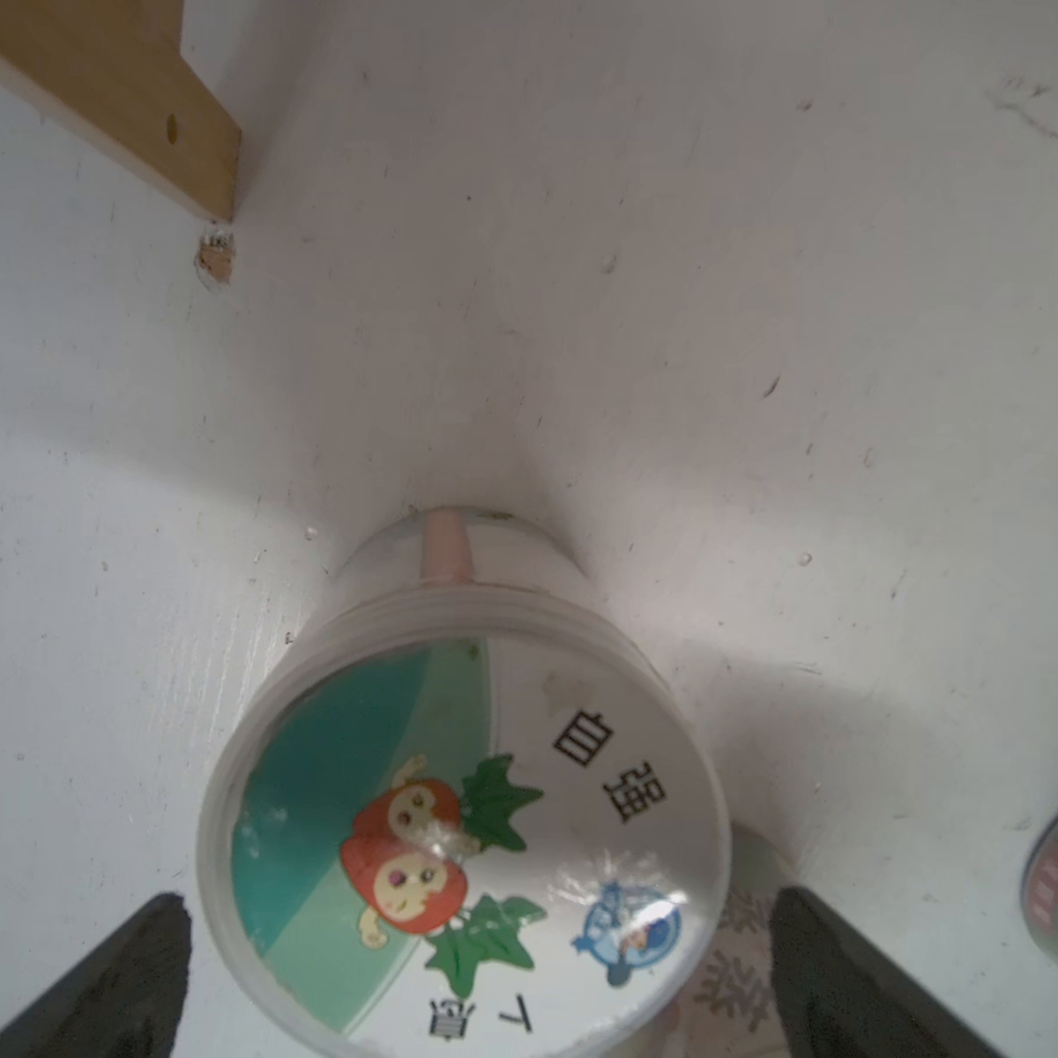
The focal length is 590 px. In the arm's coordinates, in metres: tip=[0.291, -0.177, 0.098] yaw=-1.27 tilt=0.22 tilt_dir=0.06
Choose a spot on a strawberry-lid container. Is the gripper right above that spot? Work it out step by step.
Strawberry-lid container: pixel (459, 823)
Going straight down, the gripper lands at: (455, 904)
Gap right in the image ≈ 0.001 m
Gap up in the image ≈ 0.016 m
Image right, in the arm's axes = (cos(yaw), sin(yaw)) = (cos(-1.27), sin(-1.27)) = (0.296, -0.955)
Image up, in the arm's axes = (-sin(yaw), cos(yaw)) = (0.955, 0.296)
Move = gap right × image right + gap up × image up = 0.001 × (0.296, -0.955) + 0.016 × (0.955, 0.296) = (0.016, 0.004) m
Target = tip + move = (0.291, -0.177) + (0.016, 0.004) = (0.307, -0.173) m
Length of the move = √(0.016² + 0.004²) = 0.016 m
Lined up (within 0.02 m)? 0.016 < 0.02, so yes
